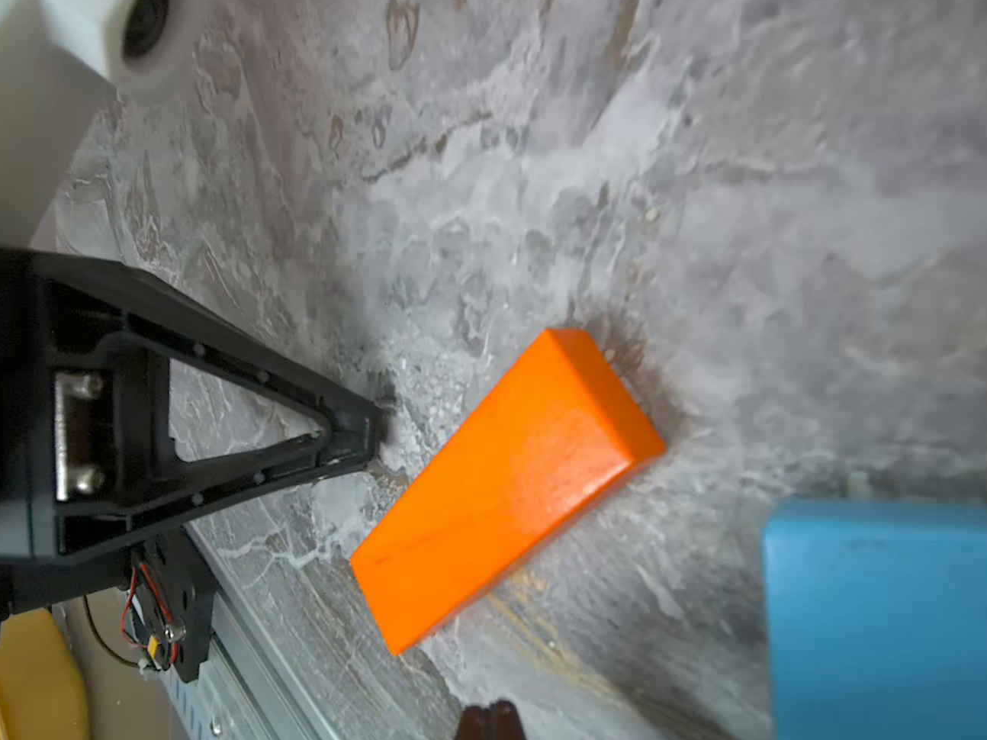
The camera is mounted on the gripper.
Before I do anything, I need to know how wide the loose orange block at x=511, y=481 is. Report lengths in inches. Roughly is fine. ~1 in
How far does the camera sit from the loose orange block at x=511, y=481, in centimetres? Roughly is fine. ~10 cm
